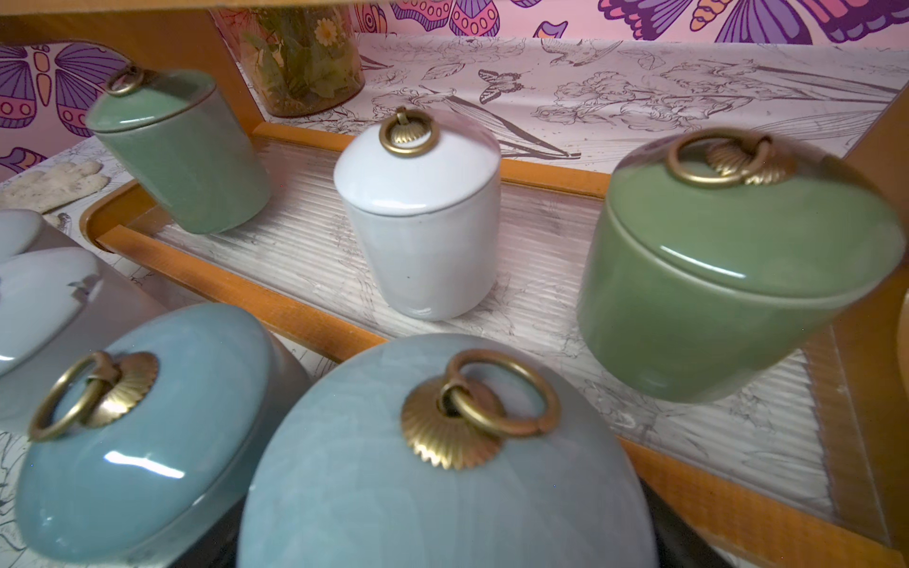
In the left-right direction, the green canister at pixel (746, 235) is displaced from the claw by 81 mm to the right.
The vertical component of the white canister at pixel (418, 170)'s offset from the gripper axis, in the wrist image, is 68 mm up.
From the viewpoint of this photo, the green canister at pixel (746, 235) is 87 mm away.
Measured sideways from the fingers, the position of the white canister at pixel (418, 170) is 12 mm to the left.
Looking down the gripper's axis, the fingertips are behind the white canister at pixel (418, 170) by 66 mm.
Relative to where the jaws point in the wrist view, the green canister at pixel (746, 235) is 59 mm up.
